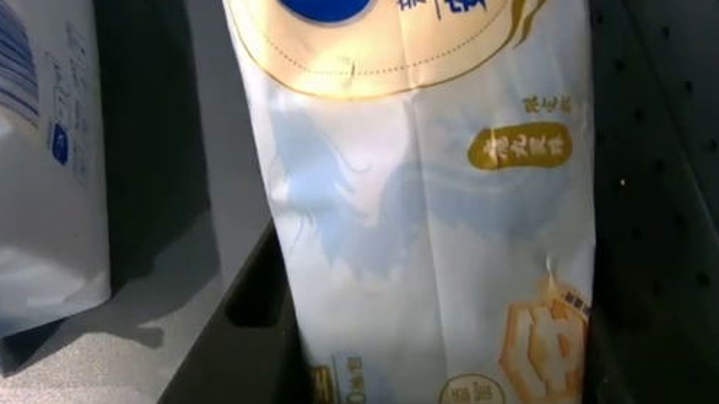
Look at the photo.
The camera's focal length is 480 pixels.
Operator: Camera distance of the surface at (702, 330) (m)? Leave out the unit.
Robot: 0.193
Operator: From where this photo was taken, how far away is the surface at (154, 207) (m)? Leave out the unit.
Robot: 0.183
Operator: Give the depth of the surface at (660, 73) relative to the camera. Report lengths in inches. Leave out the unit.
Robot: 8.0
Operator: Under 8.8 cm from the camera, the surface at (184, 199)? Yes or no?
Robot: no
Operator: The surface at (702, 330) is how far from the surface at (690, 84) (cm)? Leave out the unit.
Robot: 10.2
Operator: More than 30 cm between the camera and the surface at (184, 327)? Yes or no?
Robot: no
